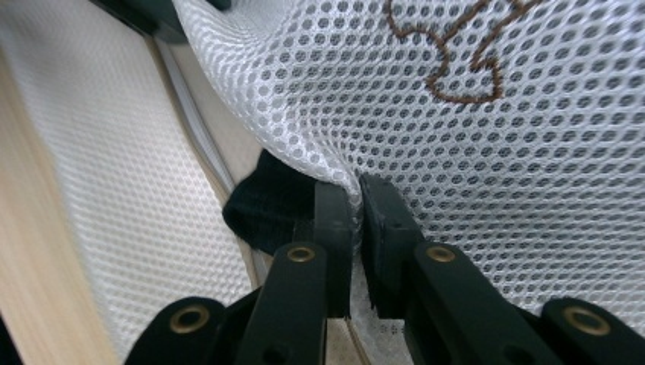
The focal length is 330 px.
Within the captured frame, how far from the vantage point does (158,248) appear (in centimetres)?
15.8

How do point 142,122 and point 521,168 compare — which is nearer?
point 521,168

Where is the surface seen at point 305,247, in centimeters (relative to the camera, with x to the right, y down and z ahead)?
(-0.4, 1.4, 7.4)

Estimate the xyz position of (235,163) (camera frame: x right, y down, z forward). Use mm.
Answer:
(-42, -10, 160)

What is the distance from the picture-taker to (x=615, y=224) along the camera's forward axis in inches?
4.22

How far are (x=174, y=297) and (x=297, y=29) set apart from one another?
12.6 cm

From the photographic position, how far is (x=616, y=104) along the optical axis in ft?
0.30

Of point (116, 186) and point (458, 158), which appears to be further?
point (116, 186)

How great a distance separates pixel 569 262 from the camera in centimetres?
11.7

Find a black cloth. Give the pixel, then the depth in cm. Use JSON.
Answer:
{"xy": [270, 207], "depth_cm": 13.9}

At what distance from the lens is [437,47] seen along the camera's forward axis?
0.12 metres

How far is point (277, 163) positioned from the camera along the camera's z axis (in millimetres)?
150

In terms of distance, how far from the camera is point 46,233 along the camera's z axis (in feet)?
0.55

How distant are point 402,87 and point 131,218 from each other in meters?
0.14

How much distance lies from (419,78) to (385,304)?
0.07 m

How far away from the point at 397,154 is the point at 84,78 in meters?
0.17

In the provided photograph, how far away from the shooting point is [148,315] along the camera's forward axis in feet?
0.50
